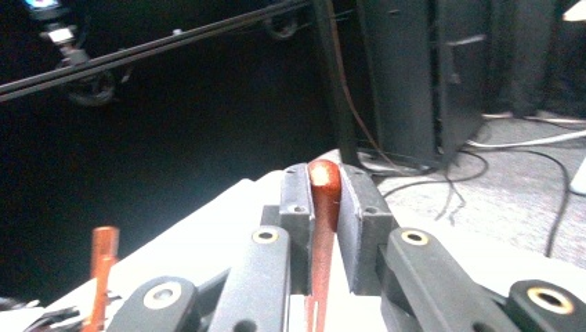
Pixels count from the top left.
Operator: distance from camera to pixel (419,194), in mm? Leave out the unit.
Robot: 1542
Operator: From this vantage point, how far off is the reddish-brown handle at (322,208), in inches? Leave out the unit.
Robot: 4.1
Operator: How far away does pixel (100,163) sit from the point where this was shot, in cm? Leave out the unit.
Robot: 99.2
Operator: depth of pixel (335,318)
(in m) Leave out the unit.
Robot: 0.352
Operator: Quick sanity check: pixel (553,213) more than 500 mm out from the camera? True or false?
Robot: True.
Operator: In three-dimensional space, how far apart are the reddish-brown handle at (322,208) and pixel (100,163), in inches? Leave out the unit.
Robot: 43.4
